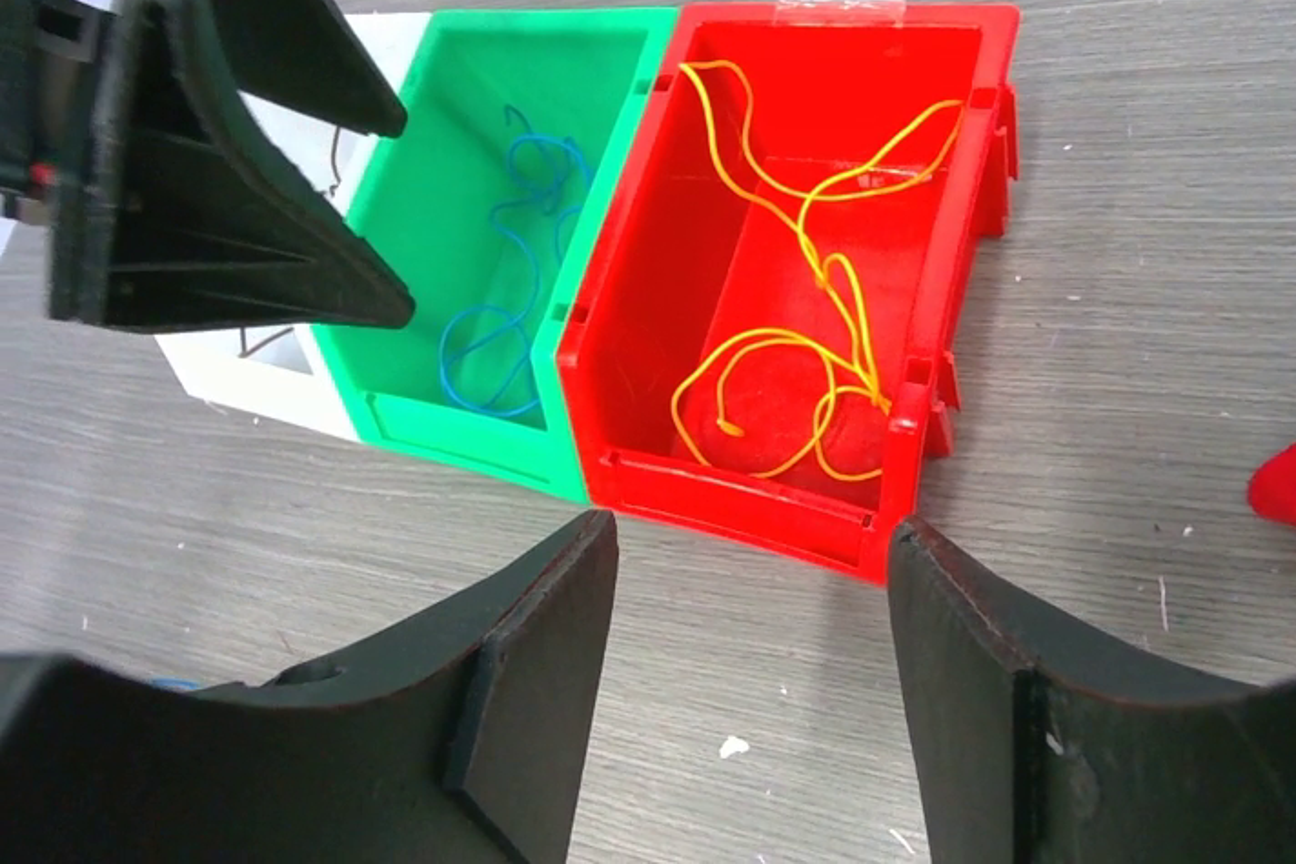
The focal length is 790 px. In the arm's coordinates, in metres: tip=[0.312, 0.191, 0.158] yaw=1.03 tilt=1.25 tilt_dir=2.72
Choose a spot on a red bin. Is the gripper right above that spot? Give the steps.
Red bin: pixel (699, 271)
Where the gripper would land: (889, 621)
Offset right in the image: about -0.060 m
Offset up in the image: about 0.133 m
Image right, in the arm's axes = (cos(yaw), sin(yaw)) = (cos(1.03), sin(1.03)) = (0.515, 0.857)
Image up, in the arm's axes = (-sin(yaw), cos(yaw)) = (-0.857, 0.515)
Move = offset right * image right + offset up * image up = -0.060 * (0.515, 0.857) + 0.133 * (-0.857, 0.515) = (-0.145, 0.017) m
New position = tip + move = (0.312, 0.191) + (-0.145, 0.017) = (0.167, 0.208) m
Length of the move = sqrt((-0.145)^2 + 0.017^2) = 0.146 m
Lined up (within 0.02 m)? 0.146 >= 0.02, so no
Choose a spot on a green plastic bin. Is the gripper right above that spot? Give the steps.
Green plastic bin: pixel (554, 64)
Where the gripper would land: (889, 621)
Offset right in the image: about -0.111 m
Offset up in the image: about 0.220 m
Image right, in the arm's axes = (cos(yaw), sin(yaw)) = (cos(1.03), sin(1.03)) = (0.515, 0.857)
Image up, in the arm's axes = (-sin(yaw), cos(yaw)) = (-0.857, 0.515)
Move = offset right * image right + offset up * image up = -0.111 * (0.515, 0.857) + 0.220 * (-0.857, 0.515) = (-0.246, 0.018) m
New position = tip + move = (0.312, 0.191) + (-0.246, 0.018) = (0.066, 0.209) m
Length of the move = sqrt((-0.246)^2 + 0.018^2) = 0.247 m
Lined up (within 0.02 m)? 0.247 >= 0.02, so no
